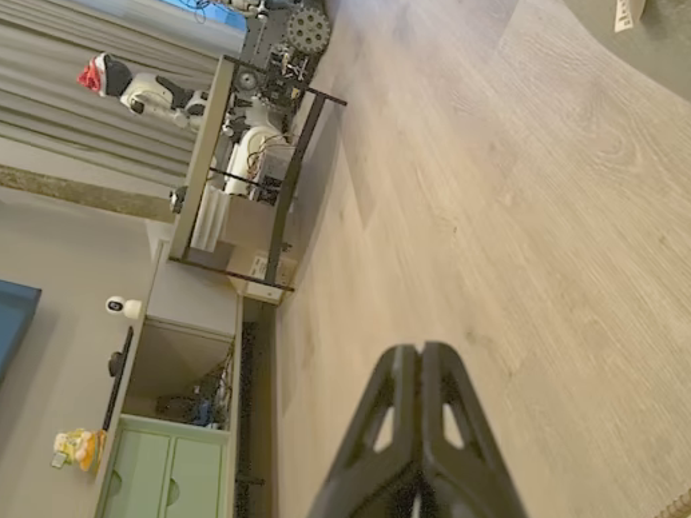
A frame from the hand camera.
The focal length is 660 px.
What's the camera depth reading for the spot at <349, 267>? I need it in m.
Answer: 1.90
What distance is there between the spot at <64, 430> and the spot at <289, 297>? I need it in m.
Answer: 0.89
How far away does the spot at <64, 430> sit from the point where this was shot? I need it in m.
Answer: 2.42
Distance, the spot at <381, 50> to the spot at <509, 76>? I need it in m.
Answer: 1.06
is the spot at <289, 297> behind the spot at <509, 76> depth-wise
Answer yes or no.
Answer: yes
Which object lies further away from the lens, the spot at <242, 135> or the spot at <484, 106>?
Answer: spot at <242, 135>
